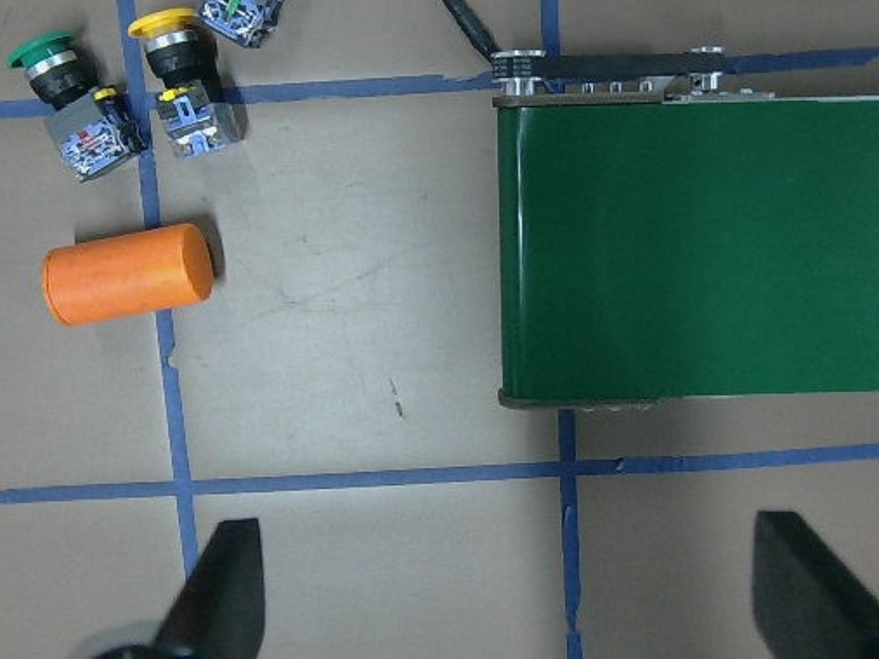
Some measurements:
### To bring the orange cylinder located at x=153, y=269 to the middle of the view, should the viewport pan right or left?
left

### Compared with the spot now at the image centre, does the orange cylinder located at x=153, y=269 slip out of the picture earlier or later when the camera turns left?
later

